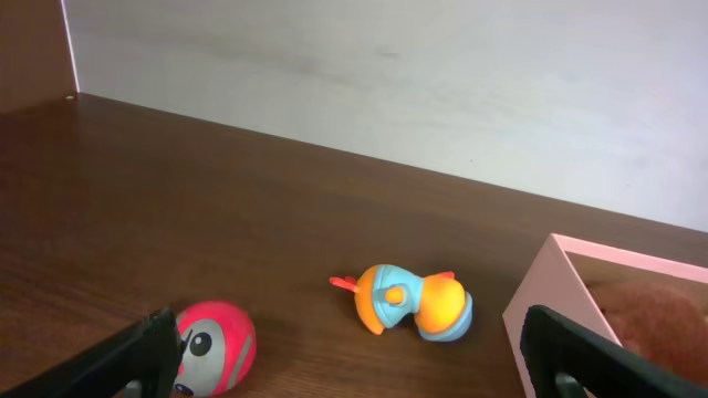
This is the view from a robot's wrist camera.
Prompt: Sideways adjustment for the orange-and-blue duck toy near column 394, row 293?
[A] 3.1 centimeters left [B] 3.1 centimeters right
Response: [B] 3.1 centimeters right

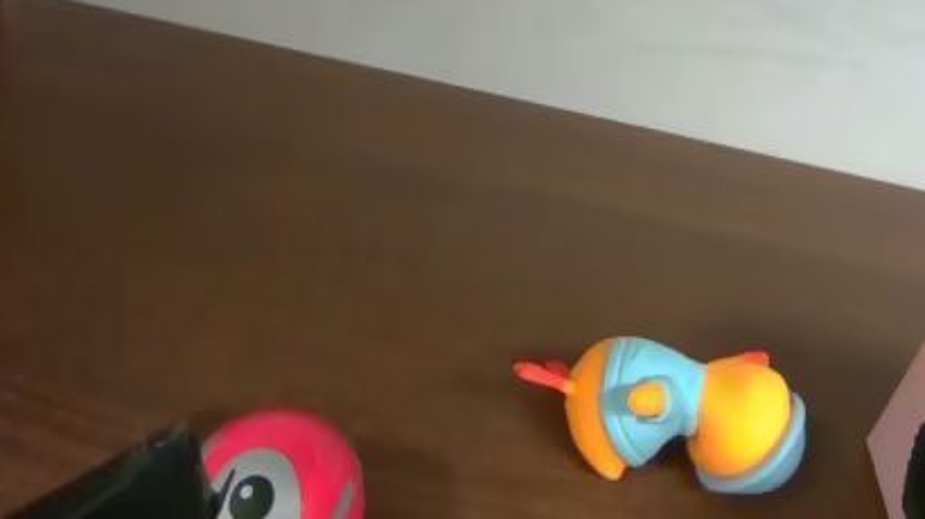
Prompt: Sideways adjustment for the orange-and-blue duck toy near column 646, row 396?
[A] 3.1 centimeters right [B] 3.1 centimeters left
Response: [A] 3.1 centimeters right

